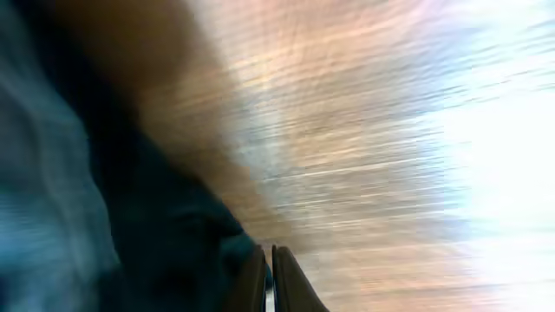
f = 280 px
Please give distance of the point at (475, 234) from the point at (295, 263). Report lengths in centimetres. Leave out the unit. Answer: 9.8
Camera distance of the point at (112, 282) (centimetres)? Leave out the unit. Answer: 10.4
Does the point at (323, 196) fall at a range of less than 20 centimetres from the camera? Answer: yes
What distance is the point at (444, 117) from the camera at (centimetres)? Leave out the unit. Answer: 10.0
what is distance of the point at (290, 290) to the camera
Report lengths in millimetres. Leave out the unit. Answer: 62
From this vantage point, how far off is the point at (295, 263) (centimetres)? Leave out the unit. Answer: 7.7
